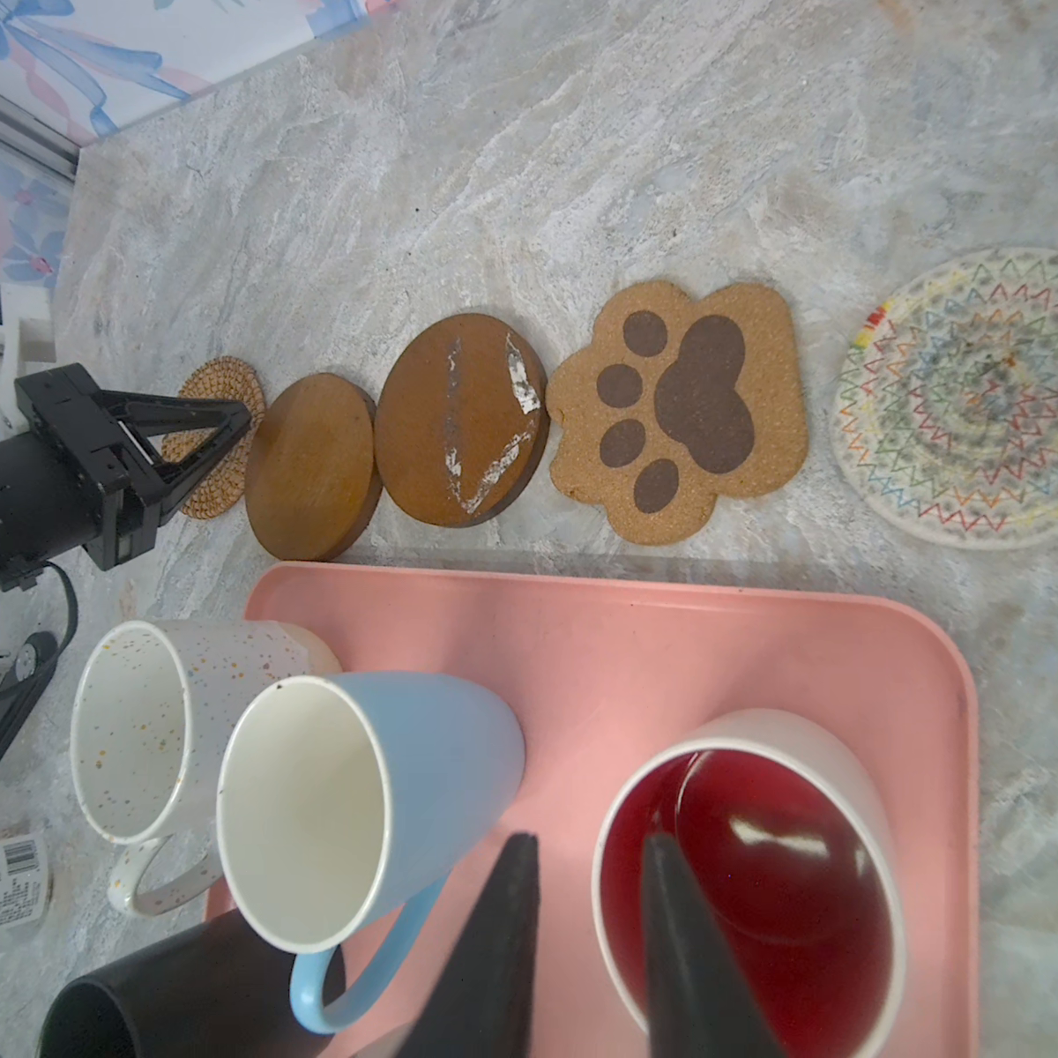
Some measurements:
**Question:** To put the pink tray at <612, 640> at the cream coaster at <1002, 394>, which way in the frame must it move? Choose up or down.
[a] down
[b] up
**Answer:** b

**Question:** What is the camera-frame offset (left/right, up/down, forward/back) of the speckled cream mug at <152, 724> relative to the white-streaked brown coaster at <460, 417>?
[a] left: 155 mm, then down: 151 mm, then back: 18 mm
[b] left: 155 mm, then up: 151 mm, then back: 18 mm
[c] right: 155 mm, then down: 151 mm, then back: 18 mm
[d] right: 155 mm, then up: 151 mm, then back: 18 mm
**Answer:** a

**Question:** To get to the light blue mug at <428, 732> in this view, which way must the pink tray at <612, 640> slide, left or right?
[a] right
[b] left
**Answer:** b

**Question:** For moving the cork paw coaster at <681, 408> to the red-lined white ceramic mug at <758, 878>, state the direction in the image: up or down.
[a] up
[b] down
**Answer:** b

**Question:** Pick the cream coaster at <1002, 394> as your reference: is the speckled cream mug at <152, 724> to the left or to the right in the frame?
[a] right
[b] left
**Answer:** b

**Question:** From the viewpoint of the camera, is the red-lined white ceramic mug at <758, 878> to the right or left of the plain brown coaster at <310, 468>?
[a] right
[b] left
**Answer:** a

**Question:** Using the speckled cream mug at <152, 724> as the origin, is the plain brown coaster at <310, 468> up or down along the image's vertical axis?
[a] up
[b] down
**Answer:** a

